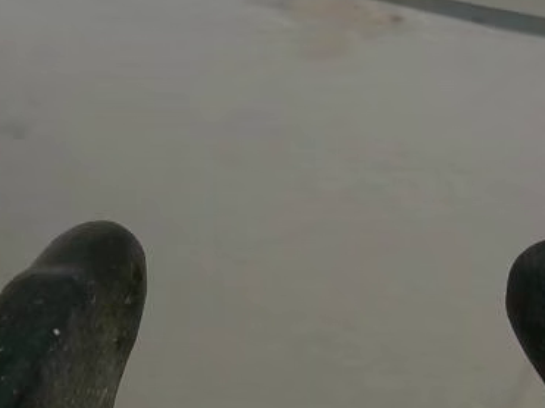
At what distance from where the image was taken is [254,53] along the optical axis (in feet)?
1.39

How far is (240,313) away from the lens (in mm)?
542

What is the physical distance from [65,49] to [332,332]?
12.84 inches

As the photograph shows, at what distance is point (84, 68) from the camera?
1.549ft

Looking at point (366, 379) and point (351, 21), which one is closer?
point (351, 21)

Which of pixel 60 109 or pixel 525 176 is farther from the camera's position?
pixel 60 109

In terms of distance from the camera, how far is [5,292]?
75mm

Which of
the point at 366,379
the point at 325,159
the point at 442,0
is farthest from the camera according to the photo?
the point at 366,379

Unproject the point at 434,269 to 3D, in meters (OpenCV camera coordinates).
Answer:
(0.130, 0.053, 0.475)

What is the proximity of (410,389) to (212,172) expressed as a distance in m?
0.27

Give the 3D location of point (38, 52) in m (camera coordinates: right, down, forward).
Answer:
(-0.186, -0.121, 0.478)

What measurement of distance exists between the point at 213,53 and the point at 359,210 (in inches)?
6.39

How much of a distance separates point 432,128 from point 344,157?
68 millimetres

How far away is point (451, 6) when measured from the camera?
14.97 inches

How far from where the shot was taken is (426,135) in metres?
0.42

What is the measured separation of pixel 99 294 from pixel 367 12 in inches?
13.96

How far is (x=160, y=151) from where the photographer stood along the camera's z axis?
19.14 inches

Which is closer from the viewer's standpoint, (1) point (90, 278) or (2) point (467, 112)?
(1) point (90, 278)

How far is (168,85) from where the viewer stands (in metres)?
0.46

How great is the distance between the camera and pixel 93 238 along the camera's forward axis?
93 mm

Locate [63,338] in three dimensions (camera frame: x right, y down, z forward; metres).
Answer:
(-0.024, 0.015, 0.068)

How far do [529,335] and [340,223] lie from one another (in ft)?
1.24

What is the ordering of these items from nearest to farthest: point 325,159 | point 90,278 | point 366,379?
point 90,278 → point 325,159 → point 366,379
